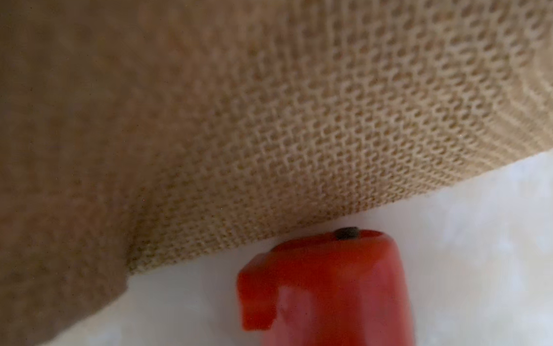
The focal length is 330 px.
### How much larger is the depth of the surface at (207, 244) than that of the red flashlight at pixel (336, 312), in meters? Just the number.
0.024

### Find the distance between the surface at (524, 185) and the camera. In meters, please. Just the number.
0.090

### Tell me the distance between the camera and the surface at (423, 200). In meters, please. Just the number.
0.092

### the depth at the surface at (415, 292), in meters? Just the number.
0.093

